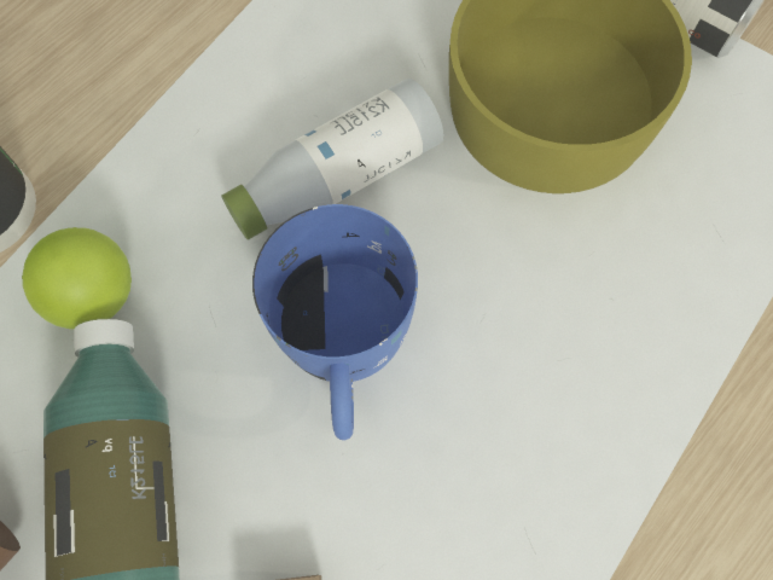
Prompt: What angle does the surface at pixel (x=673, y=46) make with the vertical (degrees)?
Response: about 2°

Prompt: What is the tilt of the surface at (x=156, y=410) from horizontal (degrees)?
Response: about 69°

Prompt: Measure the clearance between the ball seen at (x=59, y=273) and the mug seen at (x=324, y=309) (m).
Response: about 0.078 meters

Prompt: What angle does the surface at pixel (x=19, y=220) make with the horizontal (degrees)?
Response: about 90°

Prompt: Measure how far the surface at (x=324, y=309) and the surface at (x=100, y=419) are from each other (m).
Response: about 0.139 meters

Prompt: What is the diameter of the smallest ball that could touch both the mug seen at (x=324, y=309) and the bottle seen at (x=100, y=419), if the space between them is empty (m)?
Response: about 0.064 meters

